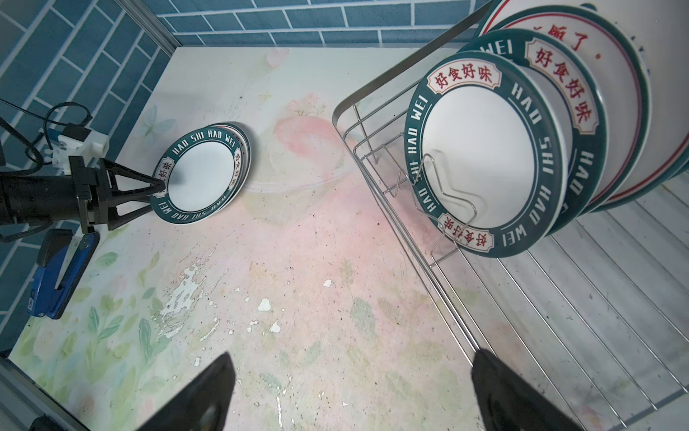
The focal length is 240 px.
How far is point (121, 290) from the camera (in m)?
0.433
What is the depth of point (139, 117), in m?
0.563
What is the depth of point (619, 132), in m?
0.172
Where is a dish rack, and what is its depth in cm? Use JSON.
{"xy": [577, 309], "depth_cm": 26.7}
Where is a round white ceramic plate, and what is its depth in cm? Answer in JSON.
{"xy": [482, 121], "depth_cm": 21.6}
